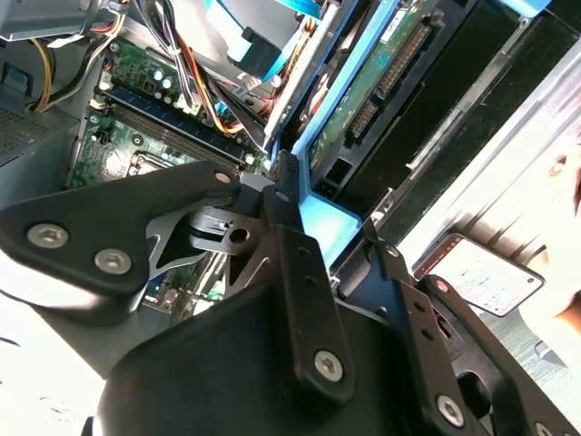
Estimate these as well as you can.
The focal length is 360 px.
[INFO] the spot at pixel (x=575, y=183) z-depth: 36 cm
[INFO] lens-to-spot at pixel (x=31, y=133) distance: 30 cm
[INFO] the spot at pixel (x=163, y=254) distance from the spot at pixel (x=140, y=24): 29 cm
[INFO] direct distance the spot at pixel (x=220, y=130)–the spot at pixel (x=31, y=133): 16 cm
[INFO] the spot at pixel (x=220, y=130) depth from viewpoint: 33 cm
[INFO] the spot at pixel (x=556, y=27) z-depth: 16 cm
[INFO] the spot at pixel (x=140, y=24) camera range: 31 cm
